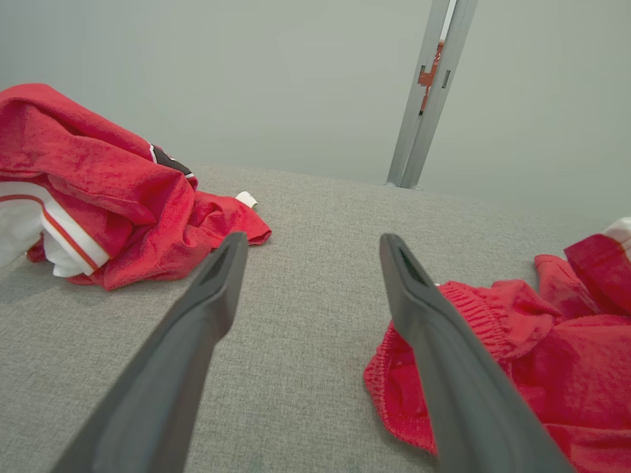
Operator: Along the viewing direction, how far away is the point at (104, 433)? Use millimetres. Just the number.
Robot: 51
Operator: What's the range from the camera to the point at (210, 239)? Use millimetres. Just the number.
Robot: 270
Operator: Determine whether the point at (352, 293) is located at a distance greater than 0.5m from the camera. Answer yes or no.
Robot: no
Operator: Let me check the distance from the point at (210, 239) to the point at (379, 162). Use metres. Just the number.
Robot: 0.566
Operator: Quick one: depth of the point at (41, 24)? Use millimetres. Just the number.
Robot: 602
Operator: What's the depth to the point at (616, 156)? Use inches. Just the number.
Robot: 28.2
